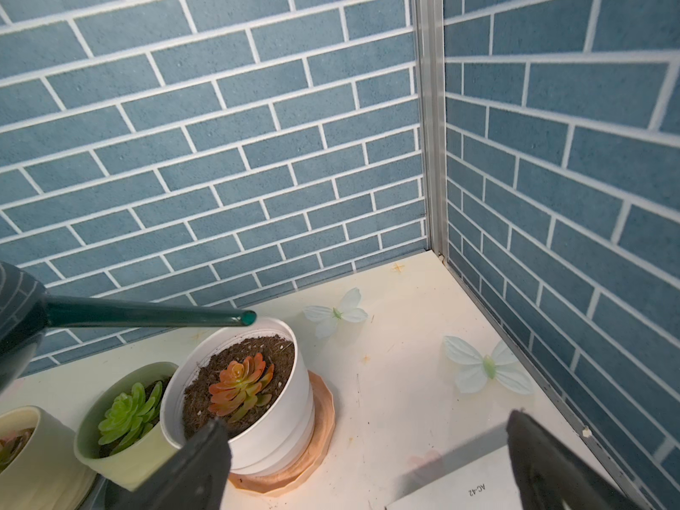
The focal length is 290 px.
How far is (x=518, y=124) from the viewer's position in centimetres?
29.6

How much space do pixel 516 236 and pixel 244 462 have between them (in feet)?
1.227

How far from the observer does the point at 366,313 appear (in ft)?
1.539

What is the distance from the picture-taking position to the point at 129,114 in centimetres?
41.0

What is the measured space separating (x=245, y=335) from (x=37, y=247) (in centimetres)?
38.4

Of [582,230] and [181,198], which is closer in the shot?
[582,230]

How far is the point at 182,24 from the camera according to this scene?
37.6 cm

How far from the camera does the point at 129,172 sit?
0.443 meters

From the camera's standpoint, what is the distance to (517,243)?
348 millimetres

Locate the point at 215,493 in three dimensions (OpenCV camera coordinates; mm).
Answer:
(-38, 68, 89)

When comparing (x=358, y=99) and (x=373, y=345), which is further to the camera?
(x=358, y=99)

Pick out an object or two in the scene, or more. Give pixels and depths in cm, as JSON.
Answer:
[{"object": "terracotta saucer", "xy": [324, 426], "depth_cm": 33.0}, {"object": "orange succulent", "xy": [238, 386], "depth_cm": 28.2}, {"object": "white pot", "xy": [285, 423], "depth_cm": 25.8}, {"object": "printed sheet", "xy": [456, 485], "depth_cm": 22.8}]

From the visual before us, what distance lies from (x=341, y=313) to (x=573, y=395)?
32.6 centimetres

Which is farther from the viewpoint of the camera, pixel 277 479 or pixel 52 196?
pixel 52 196

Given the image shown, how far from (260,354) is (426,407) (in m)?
0.199

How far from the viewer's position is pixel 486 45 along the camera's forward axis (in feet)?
1.038

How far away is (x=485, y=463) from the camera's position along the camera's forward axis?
233 millimetres

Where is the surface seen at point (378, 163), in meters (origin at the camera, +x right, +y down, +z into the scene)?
(0.069, -0.147, 0.502)
